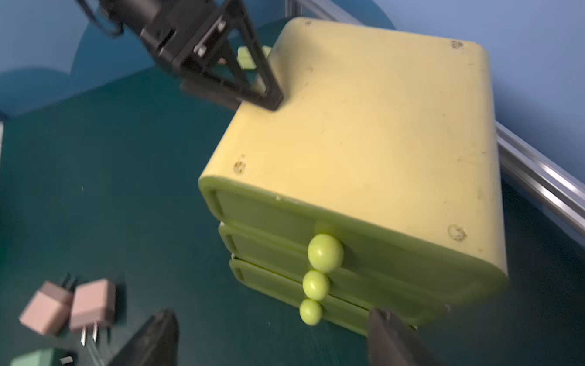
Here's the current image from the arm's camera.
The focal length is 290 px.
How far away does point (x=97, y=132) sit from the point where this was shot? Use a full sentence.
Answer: The depth of point (x=97, y=132) is 53.4 cm.
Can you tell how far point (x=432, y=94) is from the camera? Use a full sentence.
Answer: The depth of point (x=432, y=94) is 25.0 cm.
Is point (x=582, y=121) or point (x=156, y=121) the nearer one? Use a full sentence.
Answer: Checking point (x=582, y=121) against point (x=156, y=121), the one with less depth is point (x=582, y=121).
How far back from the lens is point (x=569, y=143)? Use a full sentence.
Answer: Relative to the camera, point (x=569, y=143) sits at a depth of 40.2 cm.
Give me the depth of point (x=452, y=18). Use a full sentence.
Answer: Measured from the camera, point (x=452, y=18) is 45.2 cm away.
